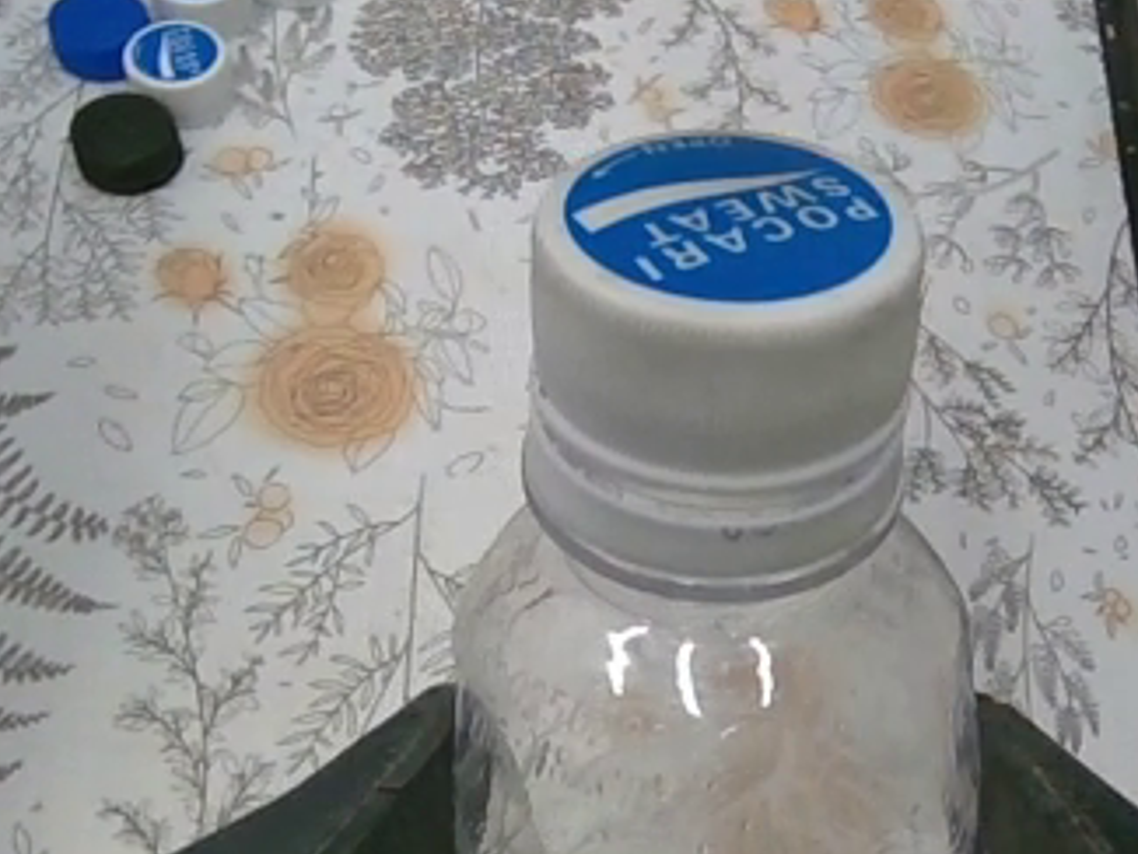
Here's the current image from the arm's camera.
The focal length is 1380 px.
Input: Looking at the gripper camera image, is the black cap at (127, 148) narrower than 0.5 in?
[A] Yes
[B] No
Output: [B] No
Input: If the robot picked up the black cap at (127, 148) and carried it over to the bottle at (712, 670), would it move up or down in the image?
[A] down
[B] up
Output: [A] down
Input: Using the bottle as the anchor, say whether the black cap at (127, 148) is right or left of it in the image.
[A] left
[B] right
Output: [A] left
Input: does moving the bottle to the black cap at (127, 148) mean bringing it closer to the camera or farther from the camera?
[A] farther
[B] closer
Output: [A] farther
